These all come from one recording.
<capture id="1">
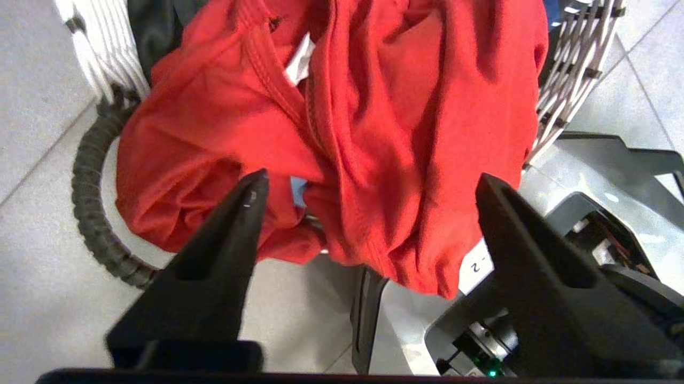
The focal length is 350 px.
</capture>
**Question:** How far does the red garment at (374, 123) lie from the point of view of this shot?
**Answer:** 17 cm

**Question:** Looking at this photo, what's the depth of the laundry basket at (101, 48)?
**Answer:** 20 cm

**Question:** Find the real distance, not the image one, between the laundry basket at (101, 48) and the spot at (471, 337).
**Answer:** 55 cm

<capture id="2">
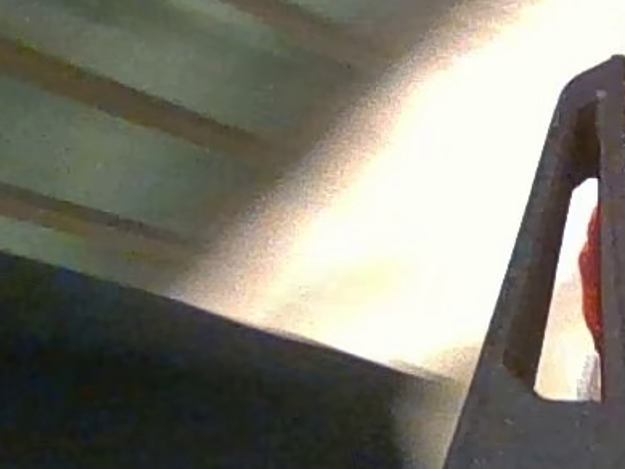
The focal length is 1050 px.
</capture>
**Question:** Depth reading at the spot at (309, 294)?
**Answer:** 99 cm

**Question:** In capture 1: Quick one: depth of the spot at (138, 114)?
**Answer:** 18 cm

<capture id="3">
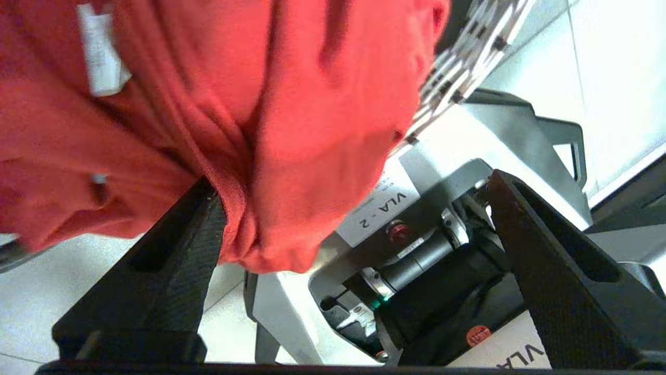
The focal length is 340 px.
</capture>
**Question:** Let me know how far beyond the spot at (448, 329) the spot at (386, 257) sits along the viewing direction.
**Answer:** 13 cm

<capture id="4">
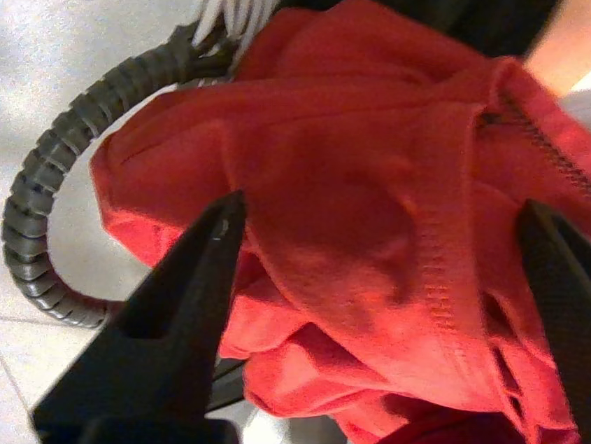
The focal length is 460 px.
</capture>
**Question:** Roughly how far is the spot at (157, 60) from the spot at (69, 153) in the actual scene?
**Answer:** 4 cm

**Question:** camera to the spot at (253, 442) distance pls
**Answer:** 44 cm

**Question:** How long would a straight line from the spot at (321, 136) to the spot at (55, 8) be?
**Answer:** 52 cm

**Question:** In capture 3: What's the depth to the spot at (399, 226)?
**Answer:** 42 cm

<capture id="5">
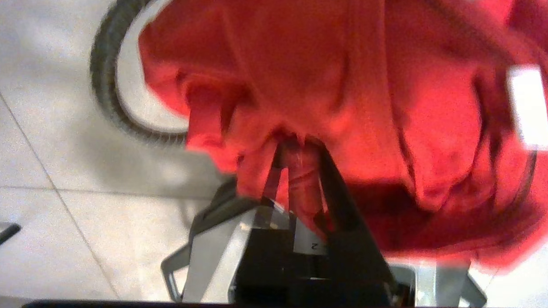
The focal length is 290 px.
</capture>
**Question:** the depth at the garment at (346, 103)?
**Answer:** 13 cm

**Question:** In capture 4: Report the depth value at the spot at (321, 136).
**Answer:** 14 cm

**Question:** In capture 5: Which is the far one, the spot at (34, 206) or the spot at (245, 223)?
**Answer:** the spot at (34, 206)

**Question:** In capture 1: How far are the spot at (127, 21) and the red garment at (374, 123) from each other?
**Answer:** 18 cm

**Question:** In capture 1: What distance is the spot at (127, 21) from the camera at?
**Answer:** 22 cm

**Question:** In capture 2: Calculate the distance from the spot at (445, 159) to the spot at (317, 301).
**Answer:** 18 cm

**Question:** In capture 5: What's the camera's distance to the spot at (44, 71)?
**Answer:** 60 cm

